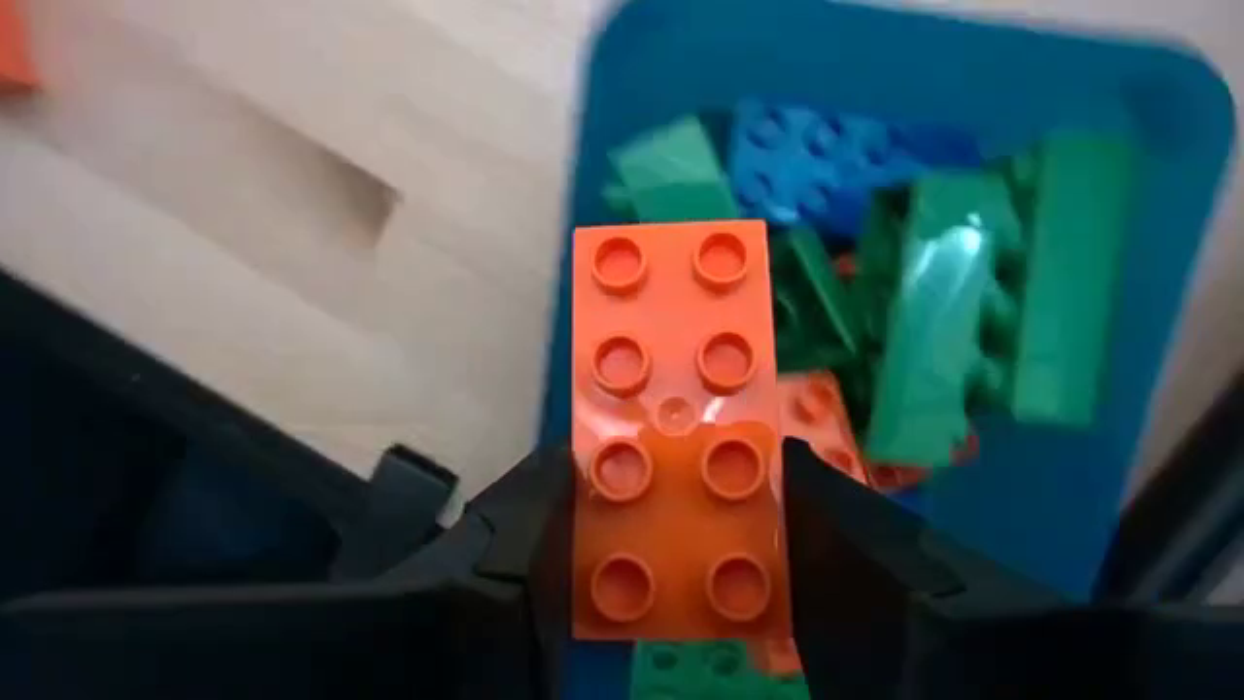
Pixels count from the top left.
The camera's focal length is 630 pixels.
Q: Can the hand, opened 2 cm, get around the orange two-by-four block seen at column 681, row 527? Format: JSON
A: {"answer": false}
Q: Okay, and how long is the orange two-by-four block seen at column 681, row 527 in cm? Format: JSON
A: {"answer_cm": 6.2}
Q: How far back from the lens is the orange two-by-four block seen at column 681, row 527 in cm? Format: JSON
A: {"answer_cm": 9.1}
